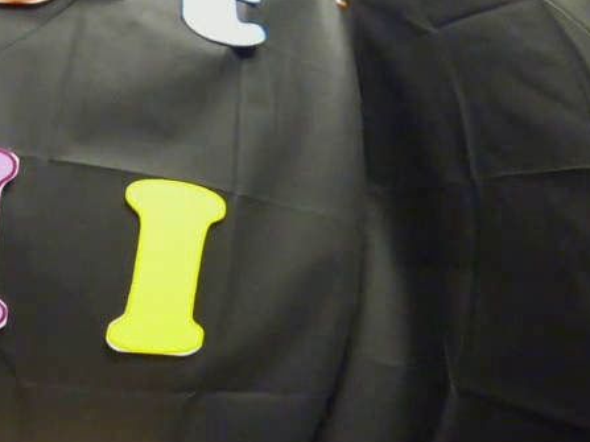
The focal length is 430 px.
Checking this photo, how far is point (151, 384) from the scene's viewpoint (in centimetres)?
61.6

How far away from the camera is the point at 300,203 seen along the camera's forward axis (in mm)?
832

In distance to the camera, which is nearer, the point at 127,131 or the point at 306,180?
the point at 127,131

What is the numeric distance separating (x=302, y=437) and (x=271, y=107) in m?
0.755

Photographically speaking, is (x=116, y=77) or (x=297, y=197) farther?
(x=297, y=197)

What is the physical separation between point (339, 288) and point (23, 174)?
2.063 ft

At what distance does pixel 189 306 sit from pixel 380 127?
64.3 centimetres

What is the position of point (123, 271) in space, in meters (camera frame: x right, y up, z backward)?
(-0.261, -0.085, -0.602)

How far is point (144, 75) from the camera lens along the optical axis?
69.0 cm

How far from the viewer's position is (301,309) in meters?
0.792

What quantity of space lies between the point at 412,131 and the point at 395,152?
0.071 metres

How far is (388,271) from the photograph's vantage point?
2.806ft

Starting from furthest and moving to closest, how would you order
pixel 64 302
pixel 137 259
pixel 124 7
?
pixel 124 7 > pixel 137 259 > pixel 64 302

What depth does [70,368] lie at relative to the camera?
54.0 centimetres

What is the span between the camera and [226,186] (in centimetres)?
73.7

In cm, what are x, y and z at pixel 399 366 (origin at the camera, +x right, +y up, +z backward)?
(21.9, -28.6, -75.6)

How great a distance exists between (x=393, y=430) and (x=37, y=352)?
25.88 inches

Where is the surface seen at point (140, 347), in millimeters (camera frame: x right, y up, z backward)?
(-238, -226, -602)

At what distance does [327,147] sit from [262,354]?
0.500 m

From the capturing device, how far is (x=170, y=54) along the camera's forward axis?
737mm

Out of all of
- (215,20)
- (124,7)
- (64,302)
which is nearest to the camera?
(64,302)

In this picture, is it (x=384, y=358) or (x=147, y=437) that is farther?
(x=384, y=358)

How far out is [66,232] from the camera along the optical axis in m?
0.556
